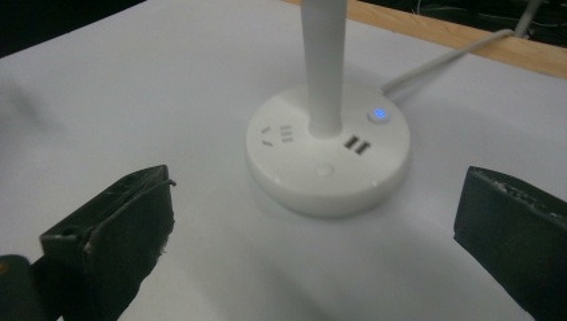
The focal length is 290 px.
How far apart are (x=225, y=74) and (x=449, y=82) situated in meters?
0.229

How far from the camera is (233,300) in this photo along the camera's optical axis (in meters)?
0.168

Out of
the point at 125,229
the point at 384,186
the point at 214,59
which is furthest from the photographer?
the point at 214,59

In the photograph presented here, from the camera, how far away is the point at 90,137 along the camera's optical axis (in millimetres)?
276

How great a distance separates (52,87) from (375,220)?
386 millimetres

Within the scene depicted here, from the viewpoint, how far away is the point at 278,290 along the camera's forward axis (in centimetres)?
16.9

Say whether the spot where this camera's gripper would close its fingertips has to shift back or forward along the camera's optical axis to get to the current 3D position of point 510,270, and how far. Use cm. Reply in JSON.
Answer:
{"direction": "back", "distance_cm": 4.1}

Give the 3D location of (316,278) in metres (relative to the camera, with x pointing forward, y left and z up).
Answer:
(0.171, -0.020, -0.070)

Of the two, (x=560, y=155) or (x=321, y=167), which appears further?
(x=560, y=155)

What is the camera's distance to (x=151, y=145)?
26.0 centimetres

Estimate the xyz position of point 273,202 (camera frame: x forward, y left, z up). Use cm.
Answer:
(20.8, 0.7, -3.0)

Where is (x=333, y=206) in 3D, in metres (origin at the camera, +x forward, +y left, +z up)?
(0.178, -0.031, -0.028)

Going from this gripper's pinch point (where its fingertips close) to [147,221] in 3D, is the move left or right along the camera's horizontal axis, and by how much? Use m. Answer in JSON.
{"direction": "left", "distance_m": 0.044}

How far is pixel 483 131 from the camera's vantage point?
0.759 feet

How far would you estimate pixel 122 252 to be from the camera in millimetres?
65

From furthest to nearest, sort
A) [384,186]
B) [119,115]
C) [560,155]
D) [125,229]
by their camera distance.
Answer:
[119,115]
[560,155]
[384,186]
[125,229]

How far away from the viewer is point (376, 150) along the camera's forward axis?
19.1 centimetres

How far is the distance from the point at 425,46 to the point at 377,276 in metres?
0.267

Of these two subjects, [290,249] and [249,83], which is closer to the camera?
[290,249]

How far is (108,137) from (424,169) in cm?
27.7

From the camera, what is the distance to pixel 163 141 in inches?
10.30

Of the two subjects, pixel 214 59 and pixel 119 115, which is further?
pixel 214 59

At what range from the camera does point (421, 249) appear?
17.6cm

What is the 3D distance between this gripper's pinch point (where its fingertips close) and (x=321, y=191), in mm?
65

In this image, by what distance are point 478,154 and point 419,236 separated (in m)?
0.088

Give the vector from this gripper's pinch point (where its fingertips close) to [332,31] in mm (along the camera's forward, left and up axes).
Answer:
(34, -16, 72)

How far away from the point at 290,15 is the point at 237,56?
11.7 centimetres
